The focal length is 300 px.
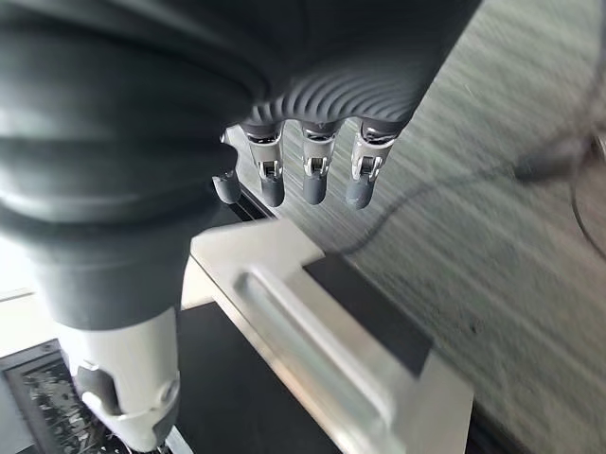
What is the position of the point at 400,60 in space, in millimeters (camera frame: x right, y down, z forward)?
(27, -44, 72)

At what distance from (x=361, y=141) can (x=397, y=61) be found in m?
0.071

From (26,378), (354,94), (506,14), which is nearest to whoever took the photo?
(354,94)

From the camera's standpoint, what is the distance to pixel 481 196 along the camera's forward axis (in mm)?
530

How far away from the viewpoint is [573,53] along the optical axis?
46.2 cm

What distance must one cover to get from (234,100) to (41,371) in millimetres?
473

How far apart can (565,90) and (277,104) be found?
632mm

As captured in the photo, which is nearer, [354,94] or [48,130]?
[48,130]

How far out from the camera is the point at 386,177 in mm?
608

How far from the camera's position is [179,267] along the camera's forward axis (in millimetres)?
60

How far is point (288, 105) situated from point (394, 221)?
57.6cm

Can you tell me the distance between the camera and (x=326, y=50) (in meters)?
0.063

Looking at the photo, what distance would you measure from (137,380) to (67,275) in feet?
0.099

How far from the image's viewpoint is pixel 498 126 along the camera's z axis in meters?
0.511

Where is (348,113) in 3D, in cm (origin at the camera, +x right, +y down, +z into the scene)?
(1.9, -3.9, 9.0)

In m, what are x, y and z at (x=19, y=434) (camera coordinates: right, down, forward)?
(-0.297, 0.214, 0.323)

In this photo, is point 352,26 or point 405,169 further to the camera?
point 405,169

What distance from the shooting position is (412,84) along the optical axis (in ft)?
0.268

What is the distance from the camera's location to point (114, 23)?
0.042 m

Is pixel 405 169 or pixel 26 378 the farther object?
pixel 405 169

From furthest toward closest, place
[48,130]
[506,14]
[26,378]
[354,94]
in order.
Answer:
[506,14] > [26,378] > [354,94] > [48,130]

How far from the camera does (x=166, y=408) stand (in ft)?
0.237

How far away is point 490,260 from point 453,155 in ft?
0.662
